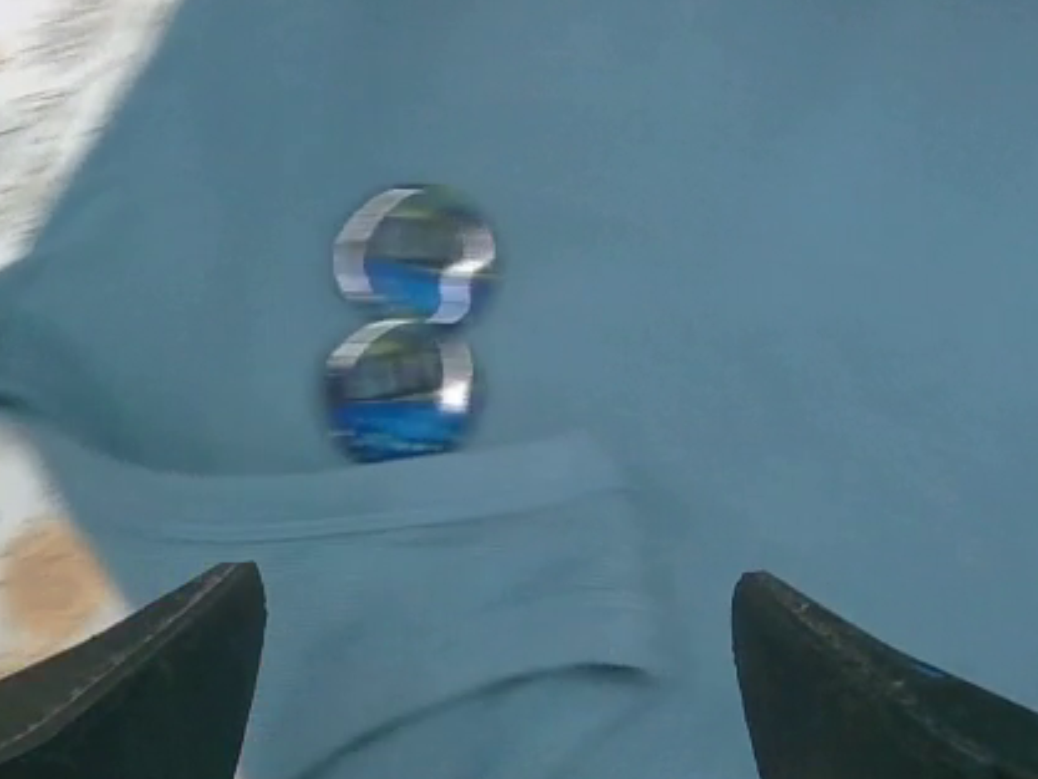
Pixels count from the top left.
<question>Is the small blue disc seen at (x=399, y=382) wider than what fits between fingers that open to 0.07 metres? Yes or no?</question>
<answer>no</answer>
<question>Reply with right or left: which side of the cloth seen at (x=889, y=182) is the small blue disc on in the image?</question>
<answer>left</answer>
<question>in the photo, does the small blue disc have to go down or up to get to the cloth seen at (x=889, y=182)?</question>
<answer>up</answer>
